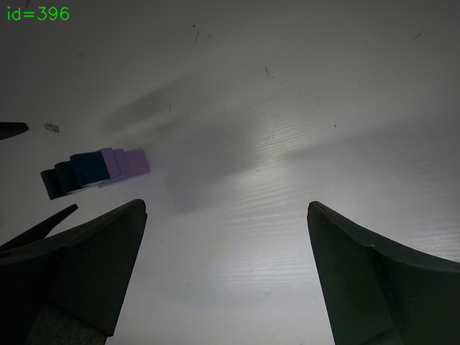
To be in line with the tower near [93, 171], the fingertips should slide 13.3 centimeters to the left.
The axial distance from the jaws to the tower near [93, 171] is 9.2 centimeters.
